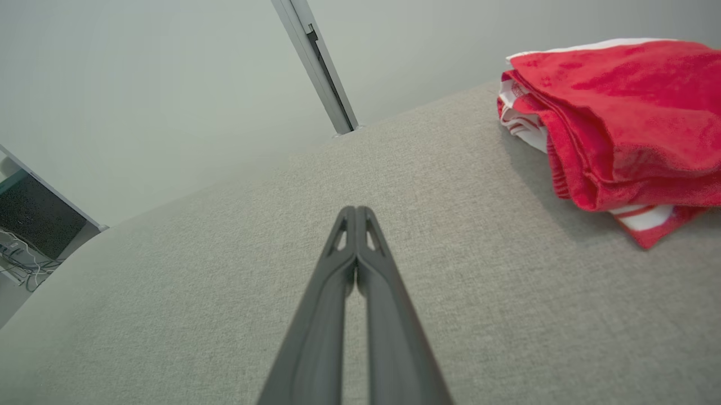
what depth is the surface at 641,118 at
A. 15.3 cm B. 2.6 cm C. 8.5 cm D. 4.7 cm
A
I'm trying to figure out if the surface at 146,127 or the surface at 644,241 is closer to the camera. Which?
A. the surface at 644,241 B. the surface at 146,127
A
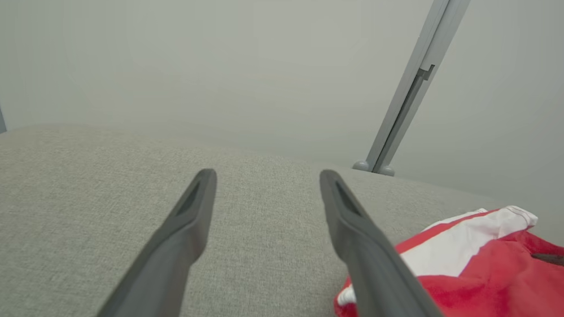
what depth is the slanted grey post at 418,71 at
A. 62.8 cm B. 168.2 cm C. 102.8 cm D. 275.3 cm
A
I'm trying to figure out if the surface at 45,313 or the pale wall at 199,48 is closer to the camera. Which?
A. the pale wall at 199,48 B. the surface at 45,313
B
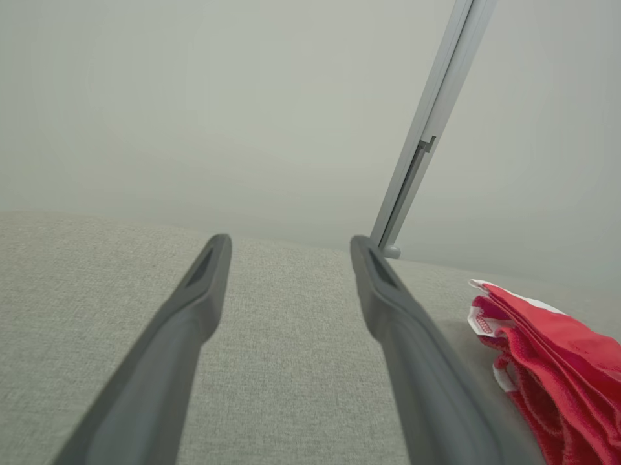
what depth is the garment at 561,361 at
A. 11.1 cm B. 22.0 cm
B
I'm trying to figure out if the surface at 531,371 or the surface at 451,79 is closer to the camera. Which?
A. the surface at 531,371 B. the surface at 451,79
A
